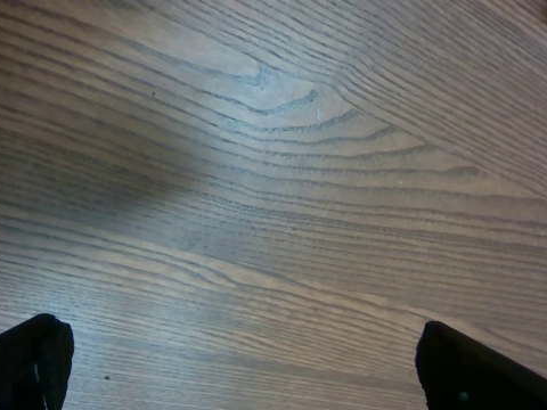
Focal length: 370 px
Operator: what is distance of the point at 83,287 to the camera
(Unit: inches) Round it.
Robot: 9 inches
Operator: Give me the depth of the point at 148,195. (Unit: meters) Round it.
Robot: 0.21 meters
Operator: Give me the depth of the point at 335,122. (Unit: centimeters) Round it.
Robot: 24 centimeters
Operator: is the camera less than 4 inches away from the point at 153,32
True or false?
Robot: False
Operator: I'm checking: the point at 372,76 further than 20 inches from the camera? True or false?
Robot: False
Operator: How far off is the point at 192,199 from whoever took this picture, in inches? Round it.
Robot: 9 inches
